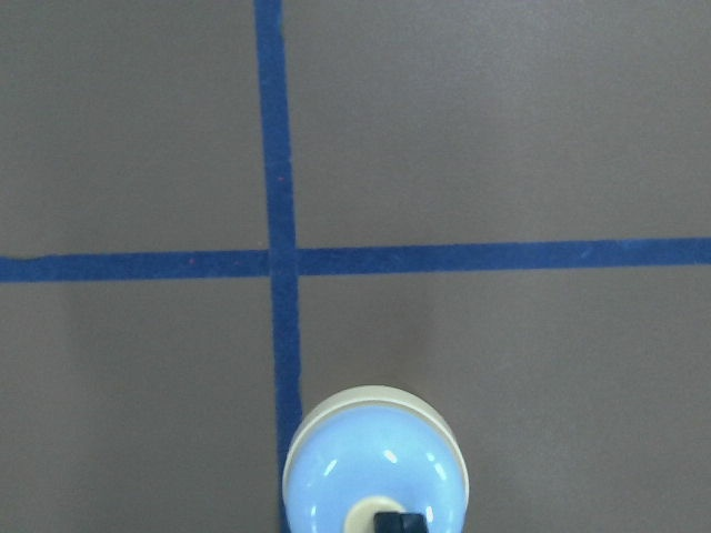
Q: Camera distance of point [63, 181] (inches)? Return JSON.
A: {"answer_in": 7.4}
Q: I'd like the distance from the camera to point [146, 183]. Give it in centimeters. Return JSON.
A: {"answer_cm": 18.7}
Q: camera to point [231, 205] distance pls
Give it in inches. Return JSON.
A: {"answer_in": 7.4}
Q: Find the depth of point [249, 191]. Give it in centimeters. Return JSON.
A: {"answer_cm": 18.7}
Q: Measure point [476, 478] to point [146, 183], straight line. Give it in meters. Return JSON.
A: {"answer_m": 0.164}
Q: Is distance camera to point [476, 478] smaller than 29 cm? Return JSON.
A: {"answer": true}
